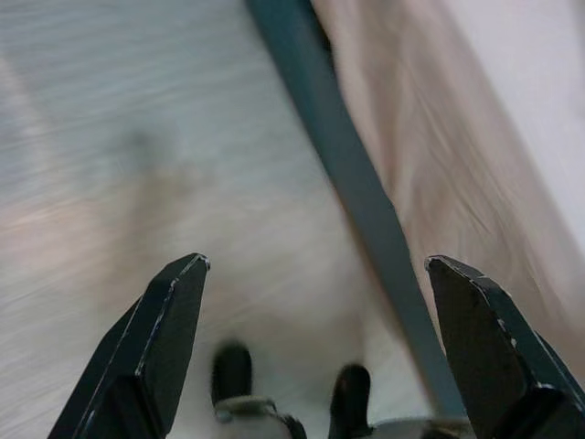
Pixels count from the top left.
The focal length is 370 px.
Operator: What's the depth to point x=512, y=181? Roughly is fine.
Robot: 36cm.
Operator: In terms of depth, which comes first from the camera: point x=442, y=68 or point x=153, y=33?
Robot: Point x=442, y=68.
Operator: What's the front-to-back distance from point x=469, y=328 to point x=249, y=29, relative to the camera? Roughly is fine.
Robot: 73cm.
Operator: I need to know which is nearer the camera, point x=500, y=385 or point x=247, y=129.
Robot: Point x=500, y=385.
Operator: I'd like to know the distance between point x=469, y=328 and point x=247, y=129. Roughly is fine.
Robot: 74cm.
